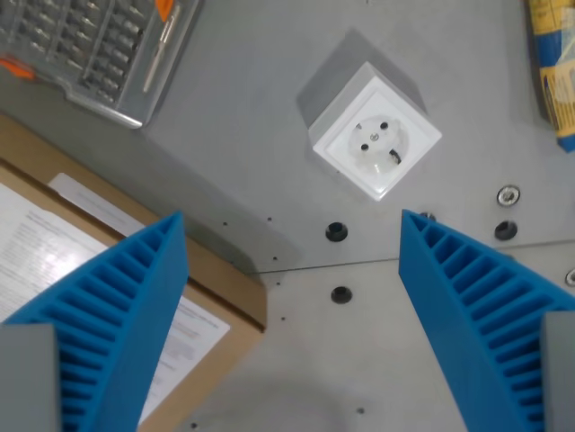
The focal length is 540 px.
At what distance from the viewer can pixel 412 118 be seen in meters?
0.351

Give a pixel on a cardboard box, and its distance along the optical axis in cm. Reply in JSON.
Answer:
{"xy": [97, 191], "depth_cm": 39.7}

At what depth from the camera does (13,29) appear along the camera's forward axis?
35.2 centimetres

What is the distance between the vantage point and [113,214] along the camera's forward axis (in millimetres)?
387

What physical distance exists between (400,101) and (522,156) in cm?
12.6

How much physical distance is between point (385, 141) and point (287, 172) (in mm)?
83

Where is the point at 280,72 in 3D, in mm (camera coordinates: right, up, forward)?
(-7, 105, 382)

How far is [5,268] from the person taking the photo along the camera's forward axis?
386 mm

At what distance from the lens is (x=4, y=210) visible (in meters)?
0.364

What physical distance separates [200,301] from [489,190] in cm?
23.6

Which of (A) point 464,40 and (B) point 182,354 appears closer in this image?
(A) point 464,40

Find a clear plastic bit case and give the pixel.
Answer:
(90, 49)

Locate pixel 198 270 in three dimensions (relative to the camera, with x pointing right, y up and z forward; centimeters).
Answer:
(-6.9, -3.6, 40.6)

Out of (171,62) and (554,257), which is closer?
(171,62)

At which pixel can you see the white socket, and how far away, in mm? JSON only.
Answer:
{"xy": [375, 138], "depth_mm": 370}

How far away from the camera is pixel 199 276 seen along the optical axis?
40.1cm

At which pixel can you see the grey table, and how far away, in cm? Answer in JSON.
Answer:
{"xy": [243, 118], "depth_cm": 39.6}

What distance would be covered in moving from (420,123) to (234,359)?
222mm

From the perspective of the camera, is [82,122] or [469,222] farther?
[469,222]

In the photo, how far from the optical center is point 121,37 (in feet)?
1.176

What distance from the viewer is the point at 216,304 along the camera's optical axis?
0.396 meters
